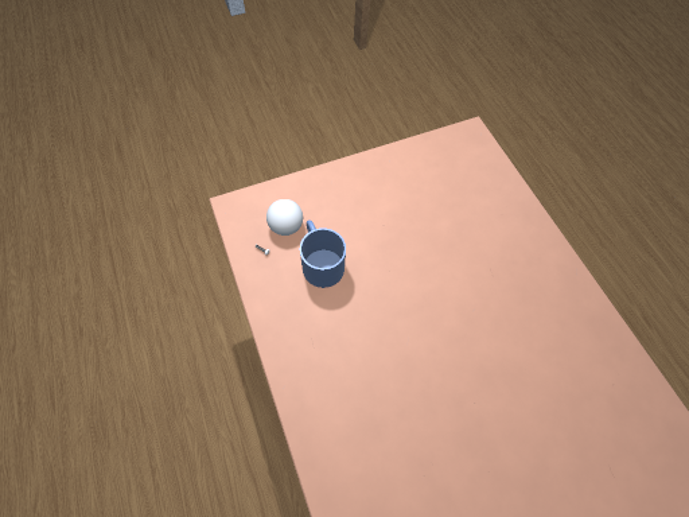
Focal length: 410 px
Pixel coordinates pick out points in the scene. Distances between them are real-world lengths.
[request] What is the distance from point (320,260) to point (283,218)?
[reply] 10.2 centimetres
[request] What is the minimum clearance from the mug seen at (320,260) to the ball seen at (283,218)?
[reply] 1.2 centimetres
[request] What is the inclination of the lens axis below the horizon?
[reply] 64 deg
